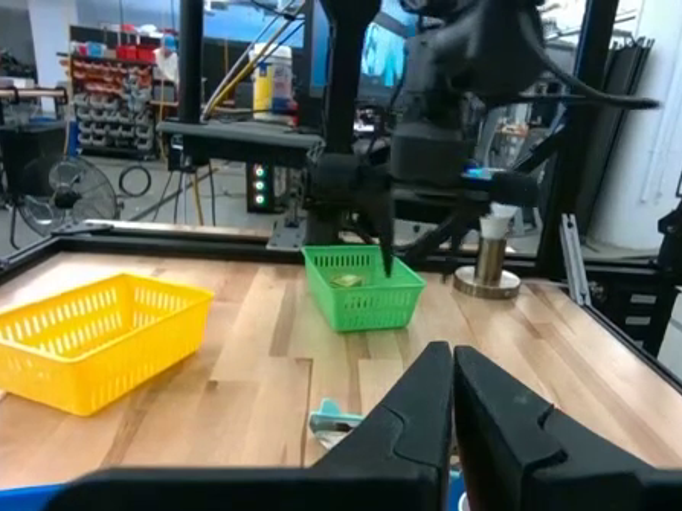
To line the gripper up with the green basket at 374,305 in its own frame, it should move 4.8 cm to the left and 16.2 cm down.
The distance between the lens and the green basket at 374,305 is 55.4 cm.
